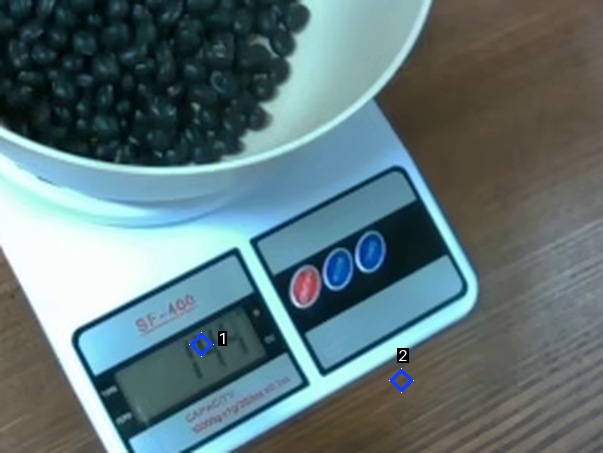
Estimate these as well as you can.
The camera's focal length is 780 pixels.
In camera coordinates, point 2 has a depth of 0.303 meters.
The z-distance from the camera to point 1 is 0.268 meters.
